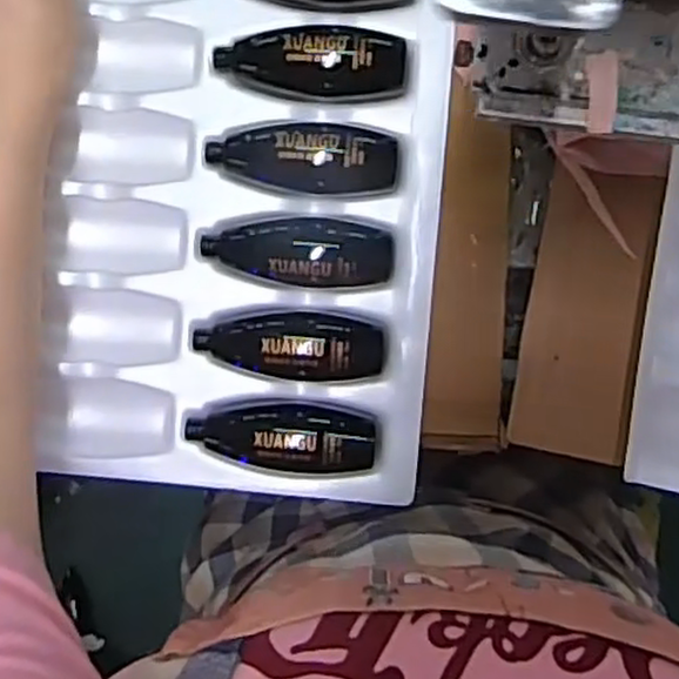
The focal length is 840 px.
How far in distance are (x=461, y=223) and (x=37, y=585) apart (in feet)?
0.933

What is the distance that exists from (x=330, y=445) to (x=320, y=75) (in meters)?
0.216

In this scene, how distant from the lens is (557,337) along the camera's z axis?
18.59 inches

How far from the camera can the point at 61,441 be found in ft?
1.541

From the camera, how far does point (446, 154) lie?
1.487 feet

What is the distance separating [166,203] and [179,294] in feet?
0.168

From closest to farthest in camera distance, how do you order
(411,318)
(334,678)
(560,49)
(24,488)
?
(560,49) → (334,678) → (24,488) → (411,318)

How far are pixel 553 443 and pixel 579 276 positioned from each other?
0.307 feet

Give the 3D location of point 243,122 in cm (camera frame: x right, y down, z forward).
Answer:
(-5.3, -12.0, 45.7)

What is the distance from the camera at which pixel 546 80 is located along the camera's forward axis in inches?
9.86

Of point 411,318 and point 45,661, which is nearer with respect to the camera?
point 45,661

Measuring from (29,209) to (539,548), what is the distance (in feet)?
1.158

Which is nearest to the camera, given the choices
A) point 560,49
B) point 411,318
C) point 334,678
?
point 560,49

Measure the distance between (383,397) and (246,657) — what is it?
0.621ft

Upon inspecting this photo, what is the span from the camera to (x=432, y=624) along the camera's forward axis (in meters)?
0.316

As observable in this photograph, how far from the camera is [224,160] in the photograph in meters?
0.453

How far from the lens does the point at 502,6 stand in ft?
0.523

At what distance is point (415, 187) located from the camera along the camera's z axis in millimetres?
454

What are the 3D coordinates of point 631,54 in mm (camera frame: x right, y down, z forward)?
(86, -84, 250)

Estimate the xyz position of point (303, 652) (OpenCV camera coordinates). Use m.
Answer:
(-0.013, 0.111, 0.299)

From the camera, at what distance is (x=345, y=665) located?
0.958 ft

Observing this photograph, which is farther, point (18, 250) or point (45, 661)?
point (18, 250)
